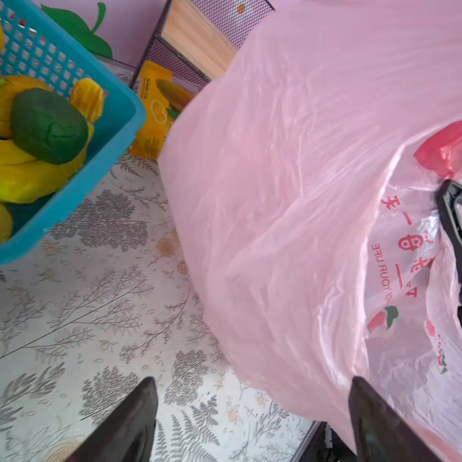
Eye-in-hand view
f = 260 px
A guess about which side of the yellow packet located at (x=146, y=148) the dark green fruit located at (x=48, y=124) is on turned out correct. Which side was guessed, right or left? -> left
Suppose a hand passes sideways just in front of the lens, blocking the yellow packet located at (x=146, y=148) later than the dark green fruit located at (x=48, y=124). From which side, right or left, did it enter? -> left
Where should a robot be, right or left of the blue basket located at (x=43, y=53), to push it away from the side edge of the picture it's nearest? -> left
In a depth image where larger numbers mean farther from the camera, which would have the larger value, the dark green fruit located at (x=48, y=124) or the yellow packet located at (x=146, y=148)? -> the yellow packet
